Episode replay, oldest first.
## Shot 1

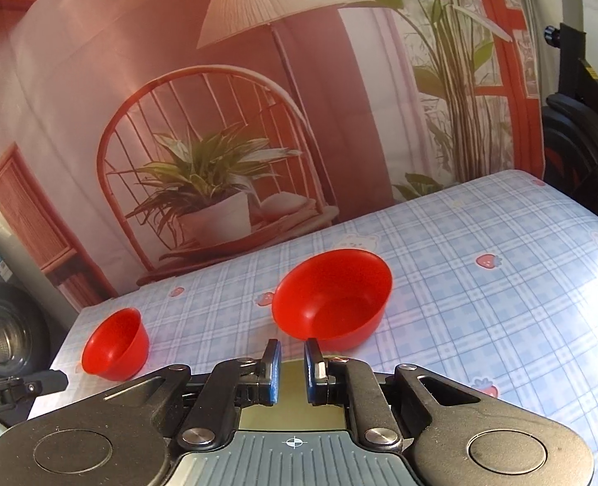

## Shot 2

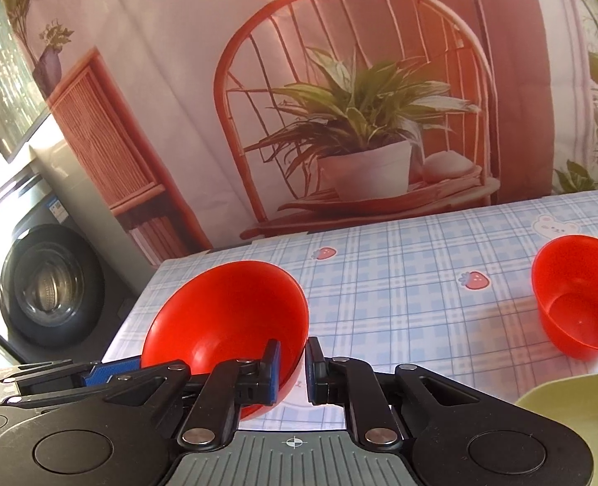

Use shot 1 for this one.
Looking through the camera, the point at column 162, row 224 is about 56.6cm away.
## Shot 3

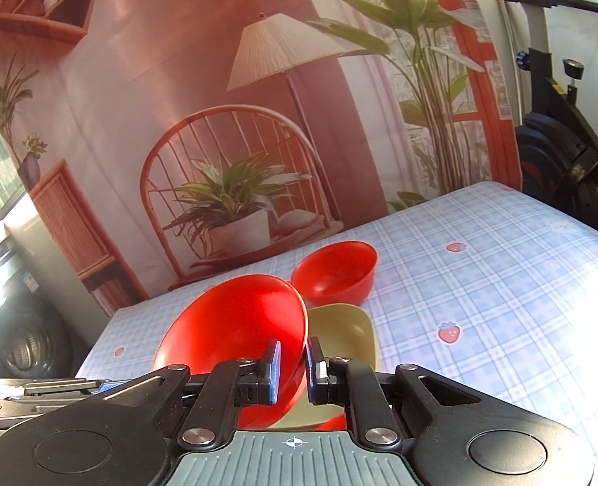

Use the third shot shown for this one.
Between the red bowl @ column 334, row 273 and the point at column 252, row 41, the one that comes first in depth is the red bowl @ column 334, row 273.
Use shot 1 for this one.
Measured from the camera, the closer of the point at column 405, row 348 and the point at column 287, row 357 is the point at column 405, row 348.
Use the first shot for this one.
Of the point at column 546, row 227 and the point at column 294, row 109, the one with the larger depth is the point at column 294, row 109.
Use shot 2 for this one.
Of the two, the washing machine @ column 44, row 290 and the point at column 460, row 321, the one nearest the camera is the point at column 460, row 321.
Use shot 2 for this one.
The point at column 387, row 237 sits 36.7cm from the camera.
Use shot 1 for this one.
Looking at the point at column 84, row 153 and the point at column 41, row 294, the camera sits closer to the point at column 84, row 153.
